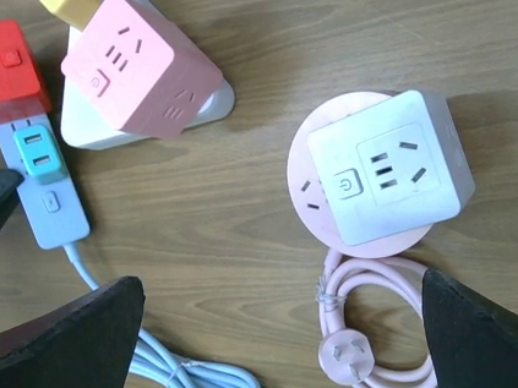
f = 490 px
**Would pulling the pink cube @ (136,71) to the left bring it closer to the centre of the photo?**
no

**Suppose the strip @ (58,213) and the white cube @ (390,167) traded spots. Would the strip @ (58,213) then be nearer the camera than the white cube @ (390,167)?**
yes

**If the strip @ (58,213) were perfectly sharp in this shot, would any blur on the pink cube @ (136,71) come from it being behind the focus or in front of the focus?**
in front of the focus

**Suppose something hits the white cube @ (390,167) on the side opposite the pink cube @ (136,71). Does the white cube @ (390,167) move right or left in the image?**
left

